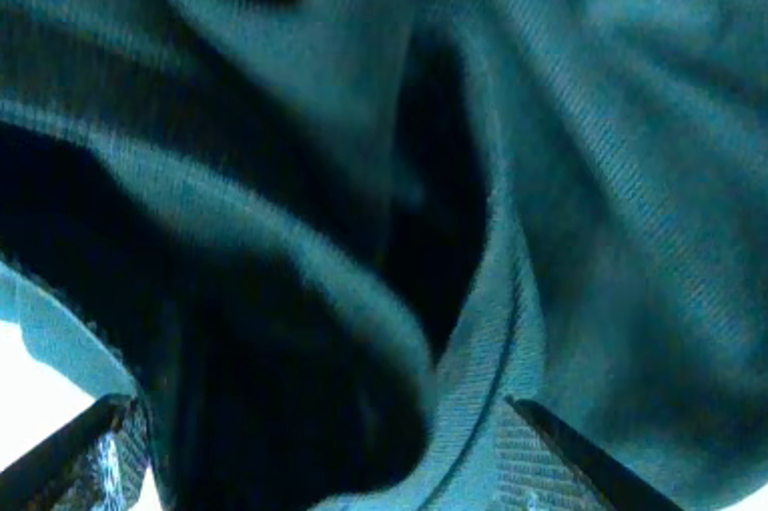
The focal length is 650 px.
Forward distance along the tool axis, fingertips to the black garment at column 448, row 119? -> ~4.4 centimeters
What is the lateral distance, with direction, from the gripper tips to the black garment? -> right: 2.4 centimeters
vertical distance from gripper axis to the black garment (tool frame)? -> up: 3.2 centimeters
